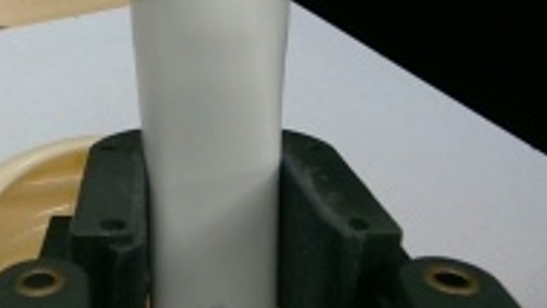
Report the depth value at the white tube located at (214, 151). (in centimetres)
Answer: About 7.8cm from the camera.
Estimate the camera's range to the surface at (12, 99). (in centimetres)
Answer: Estimated at 30.4cm.
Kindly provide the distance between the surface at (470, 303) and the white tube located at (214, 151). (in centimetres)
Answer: 3.3cm
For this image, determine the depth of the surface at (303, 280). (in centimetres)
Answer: I'd estimate 7.9cm.
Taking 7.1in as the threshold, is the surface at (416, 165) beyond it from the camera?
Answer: yes
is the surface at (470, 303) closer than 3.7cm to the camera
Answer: no
